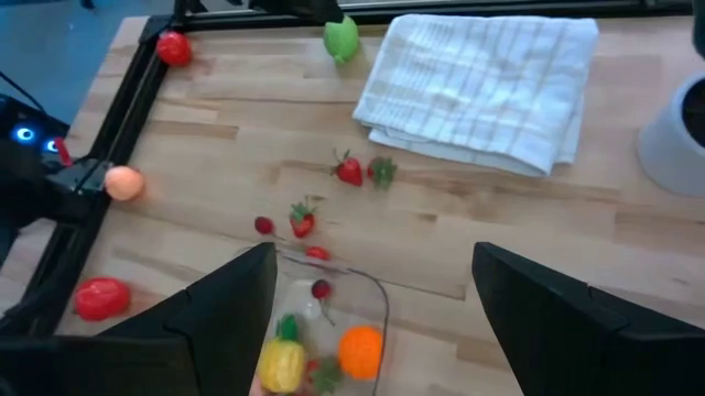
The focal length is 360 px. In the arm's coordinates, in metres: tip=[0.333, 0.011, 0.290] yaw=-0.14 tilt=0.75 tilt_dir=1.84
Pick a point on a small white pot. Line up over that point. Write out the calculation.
Small white pot: pixel (673, 139)
Where the gripper would land: (458, 298)
Offset right in the image ~ 0.195 m
Offset up in the image ~ 0.129 m
Image right, in the arm's axes = (cos(yaw), sin(yaw)) = (cos(-0.14), sin(-0.14)) = (0.990, -0.140)
Image up, in the arm's axes = (-sin(yaw), cos(yaw)) = (0.140, 0.990)
Move = offset right * image right + offset up * image up = 0.195 * (0.990, -0.140) + 0.129 * (0.140, 0.990) = (0.211, 0.100) m
Goal = tip + move = (0.333, 0.011) + (0.211, 0.100) = (0.544, 0.111) m
Distance to move = sqrt(0.211**2 + 0.100**2) = 0.233 m
Lined up before the move (within 0.02 m)? 0.233 >= 0.02, so no
